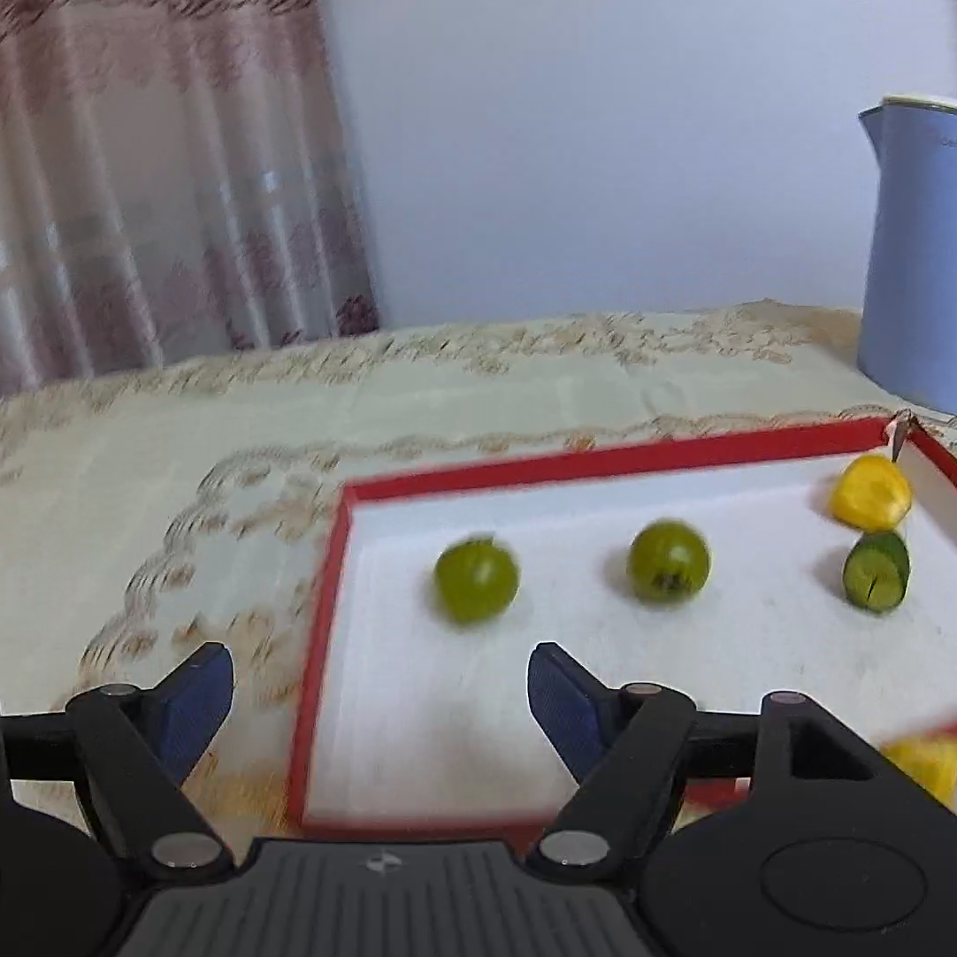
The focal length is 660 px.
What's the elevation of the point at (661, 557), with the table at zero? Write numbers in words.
Three centimetres.
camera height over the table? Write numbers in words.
Nineteen centimetres.
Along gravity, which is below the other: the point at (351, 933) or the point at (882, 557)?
The point at (882, 557).
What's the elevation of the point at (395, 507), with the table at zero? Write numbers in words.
Two centimetres.
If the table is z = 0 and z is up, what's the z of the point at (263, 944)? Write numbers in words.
Thirteen centimetres.
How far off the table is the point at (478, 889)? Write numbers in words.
Thirteen centimetres.
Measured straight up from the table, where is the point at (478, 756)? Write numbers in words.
Zero centimetres.
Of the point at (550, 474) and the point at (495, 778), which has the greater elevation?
The point at (550, 474).
